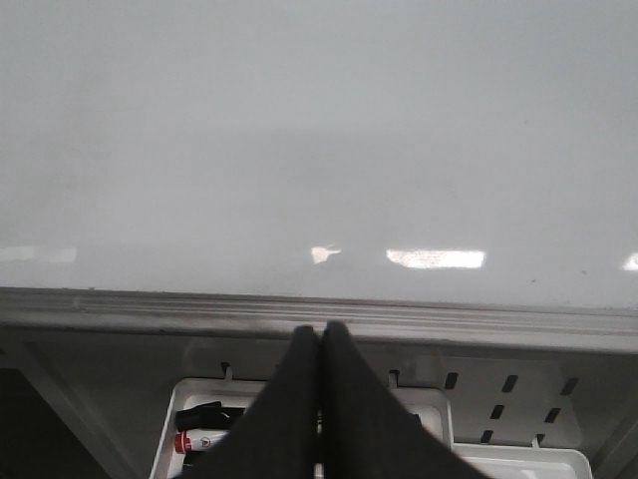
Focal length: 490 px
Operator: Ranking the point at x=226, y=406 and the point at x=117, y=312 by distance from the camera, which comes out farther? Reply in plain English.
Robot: It's the point at x=226, y=406.
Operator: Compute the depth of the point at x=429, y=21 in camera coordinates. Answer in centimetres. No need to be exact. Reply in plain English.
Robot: Approximately 22 cm.
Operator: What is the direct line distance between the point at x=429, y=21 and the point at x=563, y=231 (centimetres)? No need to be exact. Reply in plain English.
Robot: I'd say 11 cm.
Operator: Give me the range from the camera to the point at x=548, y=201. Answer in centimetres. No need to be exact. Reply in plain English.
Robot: I'd say 22 cm.
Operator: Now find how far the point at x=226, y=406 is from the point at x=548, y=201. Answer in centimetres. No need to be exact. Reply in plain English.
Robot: 26 cm
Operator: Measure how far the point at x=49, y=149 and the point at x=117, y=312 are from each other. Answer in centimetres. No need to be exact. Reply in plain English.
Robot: approx 9 cm
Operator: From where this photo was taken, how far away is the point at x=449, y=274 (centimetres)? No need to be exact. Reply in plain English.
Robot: That's 22 cm.
